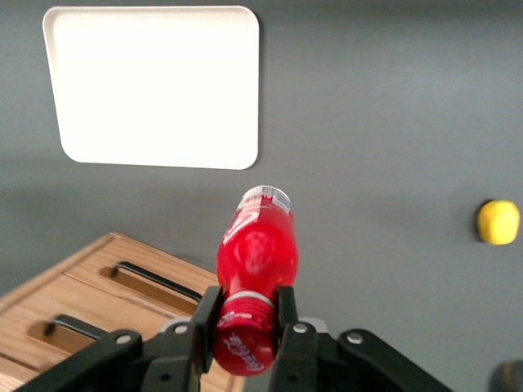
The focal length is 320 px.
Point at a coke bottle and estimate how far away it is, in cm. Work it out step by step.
Pixel: (257, 254)
Edges: (218, 279), (292, 282)
Apparent size = √((292 - 218)² + (282 - 279)²) = 74 px
Real size ≈ 3.9 cm
Distance = focal length × real size / apparent size = 320 × 3.9 / 74 = 16.9 cm
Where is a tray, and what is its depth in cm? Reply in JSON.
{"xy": [156, 82], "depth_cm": 55.3}
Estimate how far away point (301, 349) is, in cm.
9.6
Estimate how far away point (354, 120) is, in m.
0.537
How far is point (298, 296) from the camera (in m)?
0.646
